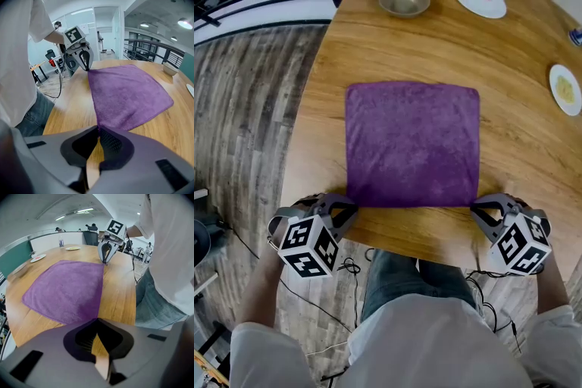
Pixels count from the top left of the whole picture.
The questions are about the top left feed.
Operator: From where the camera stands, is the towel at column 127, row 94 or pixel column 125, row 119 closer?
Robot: Pixel column 125, row 119
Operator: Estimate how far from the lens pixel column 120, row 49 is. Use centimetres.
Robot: ~198.3 cm
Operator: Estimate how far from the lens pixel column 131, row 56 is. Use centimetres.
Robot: ~160.6 cm
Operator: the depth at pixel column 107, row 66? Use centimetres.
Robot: ~31.2 cm
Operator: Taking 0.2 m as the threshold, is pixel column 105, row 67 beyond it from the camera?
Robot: Yes
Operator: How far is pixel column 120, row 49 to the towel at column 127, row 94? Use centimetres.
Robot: ~284.1 cm
